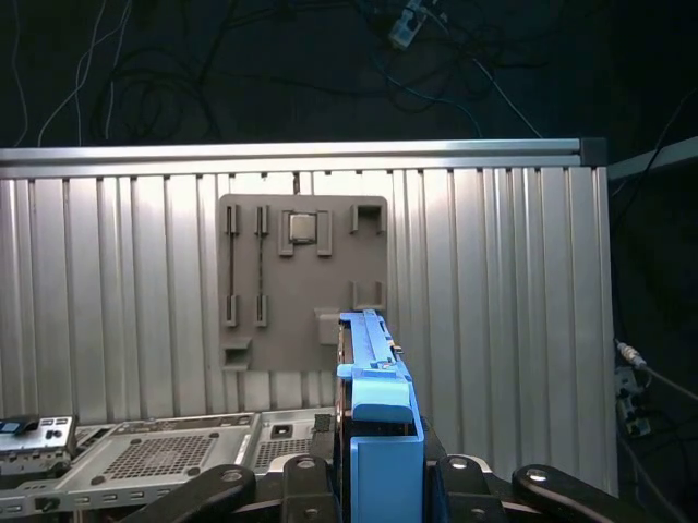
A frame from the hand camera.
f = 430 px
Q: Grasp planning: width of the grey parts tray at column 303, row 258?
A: 20.3 cm
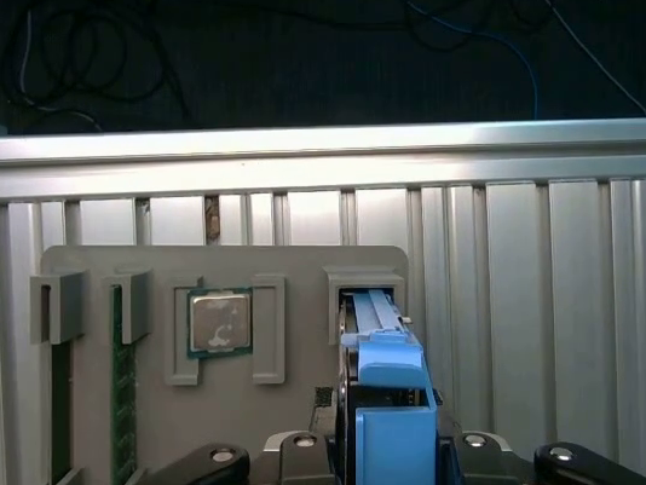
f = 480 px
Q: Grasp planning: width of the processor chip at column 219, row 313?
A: 3.3 cm
